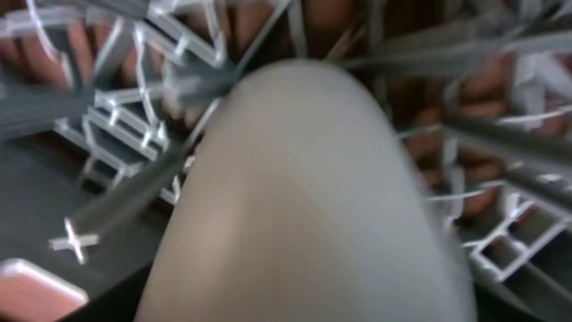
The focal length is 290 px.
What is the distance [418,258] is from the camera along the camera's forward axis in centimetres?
7.1

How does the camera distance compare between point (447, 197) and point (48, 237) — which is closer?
point (48, 237)

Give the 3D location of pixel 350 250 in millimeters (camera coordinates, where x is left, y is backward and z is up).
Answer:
(-14, -65, -20)

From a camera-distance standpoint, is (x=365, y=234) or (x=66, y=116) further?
(x=66, y=116)

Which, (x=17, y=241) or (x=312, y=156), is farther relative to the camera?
(x=17, y=241)

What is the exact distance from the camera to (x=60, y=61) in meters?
0.142

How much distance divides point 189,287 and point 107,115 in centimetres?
11.2

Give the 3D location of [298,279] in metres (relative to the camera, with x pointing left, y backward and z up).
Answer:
(-0.002, -0.062, -0.025)

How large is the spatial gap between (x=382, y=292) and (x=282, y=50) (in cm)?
12.2

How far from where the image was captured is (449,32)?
14.4 cm

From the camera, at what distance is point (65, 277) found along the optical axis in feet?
0.384

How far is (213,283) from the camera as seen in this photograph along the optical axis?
0.209 ft

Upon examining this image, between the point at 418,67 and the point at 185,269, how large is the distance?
139mm

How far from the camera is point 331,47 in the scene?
14.7 centimetres

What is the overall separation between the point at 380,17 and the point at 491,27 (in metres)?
0.056

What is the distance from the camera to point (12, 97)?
0.107 m

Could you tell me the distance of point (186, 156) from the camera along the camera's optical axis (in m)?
0.151
